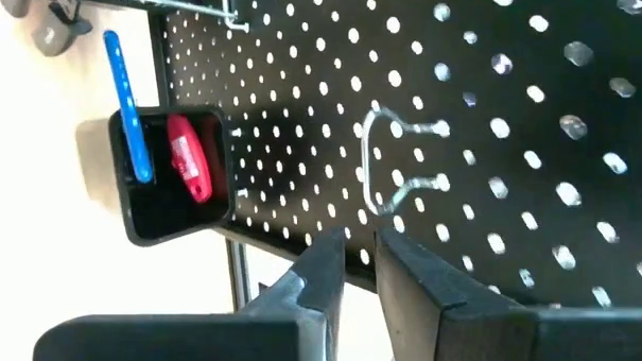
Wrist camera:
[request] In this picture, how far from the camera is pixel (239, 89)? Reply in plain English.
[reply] Maybe 27.7cm.
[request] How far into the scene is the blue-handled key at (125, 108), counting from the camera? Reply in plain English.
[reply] I'd say 21.3cm.
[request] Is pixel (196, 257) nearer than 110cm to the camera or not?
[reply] Yes
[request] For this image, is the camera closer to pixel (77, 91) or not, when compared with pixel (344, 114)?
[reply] No
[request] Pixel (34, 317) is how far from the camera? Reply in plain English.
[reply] About 32.7cm.
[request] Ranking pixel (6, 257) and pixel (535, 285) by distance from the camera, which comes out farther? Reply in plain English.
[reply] Looks like pixel (6, 257).
